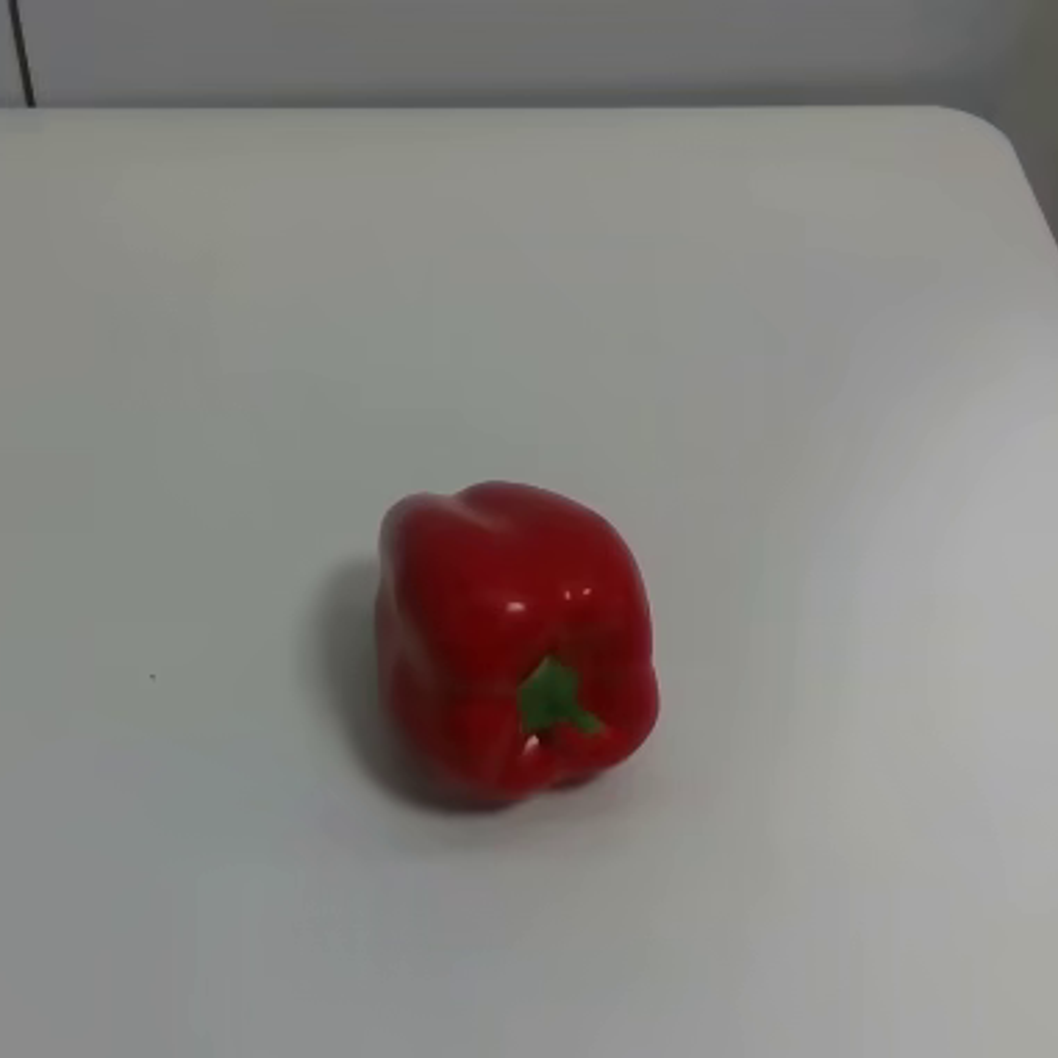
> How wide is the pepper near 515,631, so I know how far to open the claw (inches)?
Best guess: 3 inches.
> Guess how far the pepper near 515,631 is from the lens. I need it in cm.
Roughly 42 centimeters.
